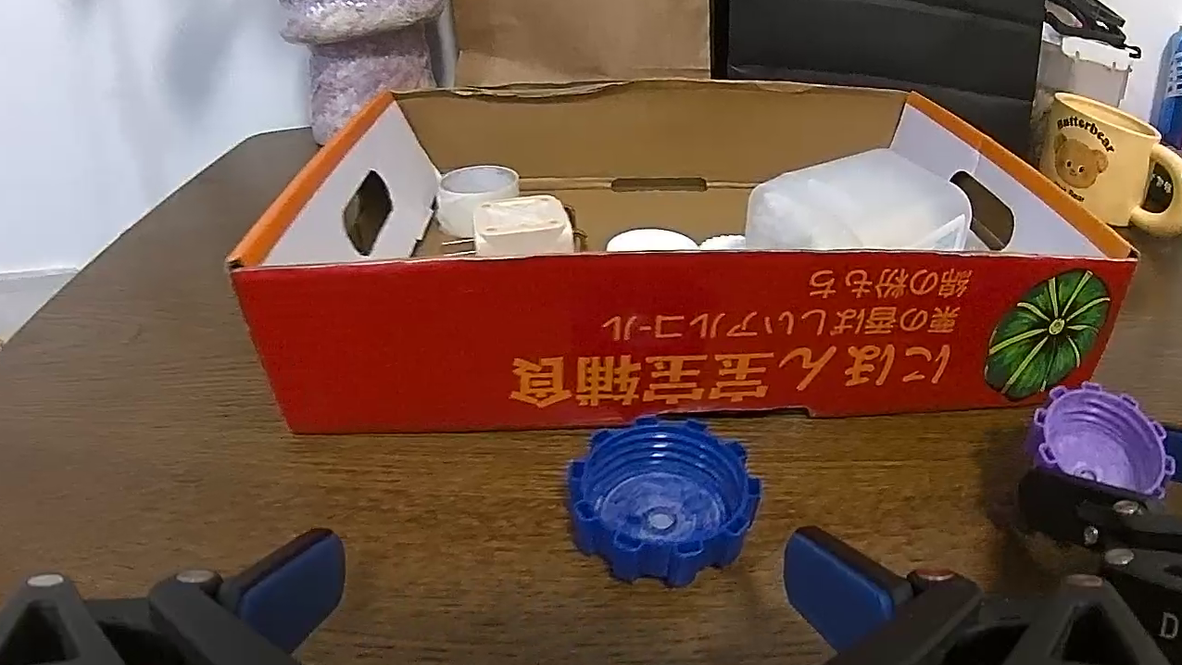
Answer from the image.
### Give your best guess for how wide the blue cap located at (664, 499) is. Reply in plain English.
2.1 in, roughly.

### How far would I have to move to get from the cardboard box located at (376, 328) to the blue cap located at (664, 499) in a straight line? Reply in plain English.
Straight line: 4.1 in.

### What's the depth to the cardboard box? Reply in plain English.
8.3 in.

